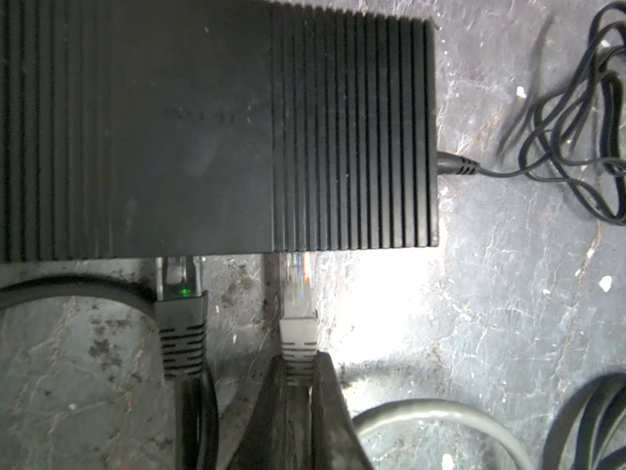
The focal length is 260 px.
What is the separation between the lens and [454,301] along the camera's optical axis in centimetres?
11.7

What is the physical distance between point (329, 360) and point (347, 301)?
23 millimetres

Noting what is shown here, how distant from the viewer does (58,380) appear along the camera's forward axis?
0.082m

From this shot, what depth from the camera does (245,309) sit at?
0.313ft

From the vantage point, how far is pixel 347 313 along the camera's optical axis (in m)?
0.105

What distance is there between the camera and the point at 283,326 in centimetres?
9.0

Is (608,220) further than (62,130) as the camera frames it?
Yes

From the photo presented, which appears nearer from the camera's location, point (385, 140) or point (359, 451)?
point (359, 451)

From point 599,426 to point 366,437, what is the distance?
106 millimetres

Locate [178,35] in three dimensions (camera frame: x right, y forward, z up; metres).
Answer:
(-0.035, 0.065, 0.049)

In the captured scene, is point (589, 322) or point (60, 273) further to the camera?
point (589, 322)

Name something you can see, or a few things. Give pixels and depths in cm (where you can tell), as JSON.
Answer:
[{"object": "switch", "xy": [186, 130], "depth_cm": 6.6}, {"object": "black cable plug", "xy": [182, 317]}]

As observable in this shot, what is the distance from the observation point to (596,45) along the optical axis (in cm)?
13.2

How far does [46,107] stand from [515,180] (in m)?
0.169

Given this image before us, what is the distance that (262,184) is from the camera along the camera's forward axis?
0.071m

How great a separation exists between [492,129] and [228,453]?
0.162 meters

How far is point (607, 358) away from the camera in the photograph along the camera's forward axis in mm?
139

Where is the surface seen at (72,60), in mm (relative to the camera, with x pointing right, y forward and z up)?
(-59, 59, 40)
